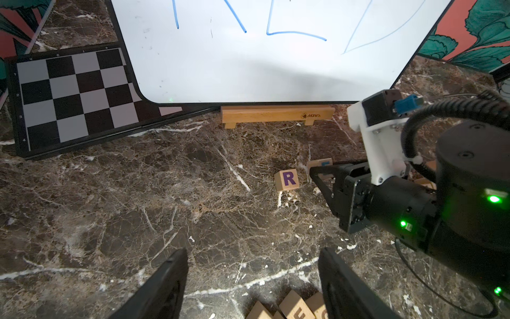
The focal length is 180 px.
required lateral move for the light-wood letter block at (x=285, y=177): Right
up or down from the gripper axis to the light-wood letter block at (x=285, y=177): Down
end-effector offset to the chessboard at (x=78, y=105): Left 24.0 centimetres / up 3.3 centimetres / forward 18.9 centimetres
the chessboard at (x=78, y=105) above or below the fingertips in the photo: Above
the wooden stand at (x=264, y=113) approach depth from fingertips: 20.8 centimetres
